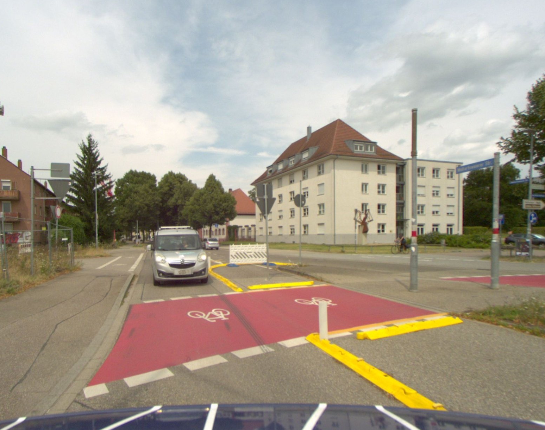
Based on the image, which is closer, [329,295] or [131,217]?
[329,295]

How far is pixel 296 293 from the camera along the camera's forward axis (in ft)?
28.0

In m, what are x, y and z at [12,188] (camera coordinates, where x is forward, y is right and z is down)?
(35.92, -33.04, -3.48)

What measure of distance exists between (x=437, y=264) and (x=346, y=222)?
26.8m

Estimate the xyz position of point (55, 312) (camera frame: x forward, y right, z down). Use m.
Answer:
(6.06, -4.71, 2.09)

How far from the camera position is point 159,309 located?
679 cm

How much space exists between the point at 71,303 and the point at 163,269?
8.75 feet

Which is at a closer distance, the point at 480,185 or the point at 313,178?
the point at 313,178

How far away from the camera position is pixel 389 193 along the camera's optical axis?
48.2 meters

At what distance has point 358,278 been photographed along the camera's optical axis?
444 inches

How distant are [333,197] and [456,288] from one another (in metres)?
34.7

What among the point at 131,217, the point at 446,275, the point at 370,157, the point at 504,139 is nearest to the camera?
the point at 446,275

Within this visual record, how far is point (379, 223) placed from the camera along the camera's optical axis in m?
47.3

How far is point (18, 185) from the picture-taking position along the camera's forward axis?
36157 millimetres

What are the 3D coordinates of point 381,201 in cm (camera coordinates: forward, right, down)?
(4774, 1426, -156)

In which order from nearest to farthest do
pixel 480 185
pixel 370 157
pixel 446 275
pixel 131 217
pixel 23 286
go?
pixel 23 286, pixel 446 275, pixel 370 157, pixel 131 217, pixel 480 185

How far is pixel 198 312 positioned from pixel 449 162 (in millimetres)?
55033

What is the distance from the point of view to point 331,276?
36.9 feet

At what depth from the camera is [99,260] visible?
22256 millimetres

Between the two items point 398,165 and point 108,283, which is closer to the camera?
point 108,283

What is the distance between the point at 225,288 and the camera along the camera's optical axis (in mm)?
9830

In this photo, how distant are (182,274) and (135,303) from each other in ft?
5.99

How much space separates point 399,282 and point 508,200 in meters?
81.4
